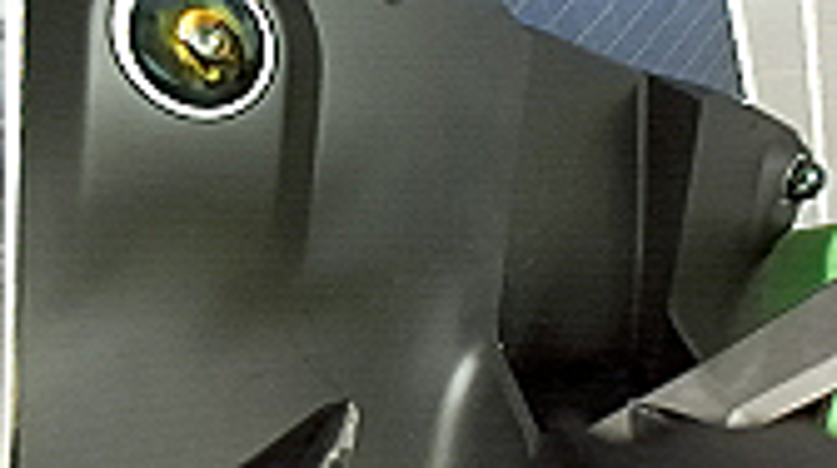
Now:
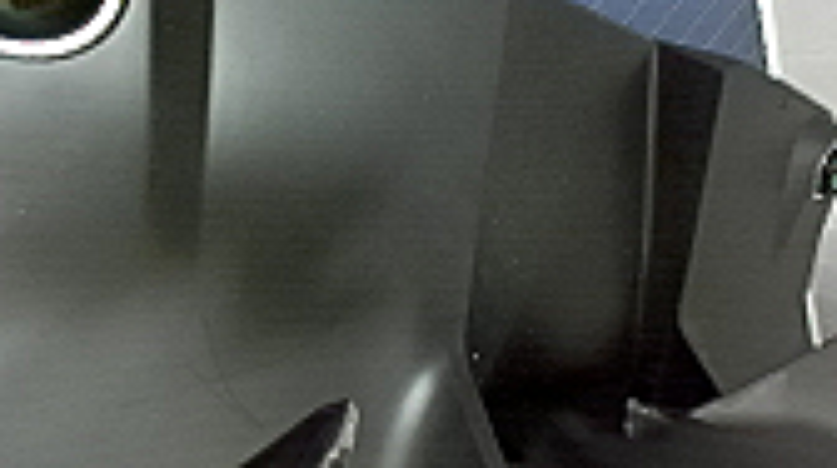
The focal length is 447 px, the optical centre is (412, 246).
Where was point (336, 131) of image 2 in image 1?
[403, 164]
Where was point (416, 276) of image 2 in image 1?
[460, 276]
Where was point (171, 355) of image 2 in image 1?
[286, 340]
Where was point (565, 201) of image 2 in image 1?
[571, 212]
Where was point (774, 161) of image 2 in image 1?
[747, 173]
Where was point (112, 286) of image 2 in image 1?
[248, 287]
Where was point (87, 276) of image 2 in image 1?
[232, 279]
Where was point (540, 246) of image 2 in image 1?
[552, 250]
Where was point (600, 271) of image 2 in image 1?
[601, 270]
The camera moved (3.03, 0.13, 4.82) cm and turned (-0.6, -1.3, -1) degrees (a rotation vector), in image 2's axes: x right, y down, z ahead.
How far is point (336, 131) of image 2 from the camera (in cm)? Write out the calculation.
In image 1: (403, 164)
Lens distortion: small
With the camera's turn undone = (403, 164) rotated by (0.6, 1.3, 1) degrees = (415, 159)
Shift in x = 415 − 336 = 79 px
Pixels from centre = 415 − 412 = 3 px
Depth = (focal length × move right − pixels from centre × move ahead) ÷ shift = (447 × 3.03 − 3 × 4.82) ÷ 79 = (1354.41 − 14.46) ÷ 79 = 1339.95 ÷ 79 = 17.0 cm
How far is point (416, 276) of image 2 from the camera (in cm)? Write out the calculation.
In image 1: (460, 276)
Lens distortion: small
With the camera's turn undone = (460, 276) rotated by (0.6, 1.3, 1) degrees = (470, 272)
Shift in x = 470 − 416 = 54 px
Pixels from centre = 470 − 412 = 58 px
Depth = (focal length × move right − pixels from centre × move ahead) ÷ shift = (447 × 3.03 − 58 × 4.82) ÷ 54 = (1354.41 − 279.56) ÷ 54 = 1074.85 ÷ 54 = 19.9 cm
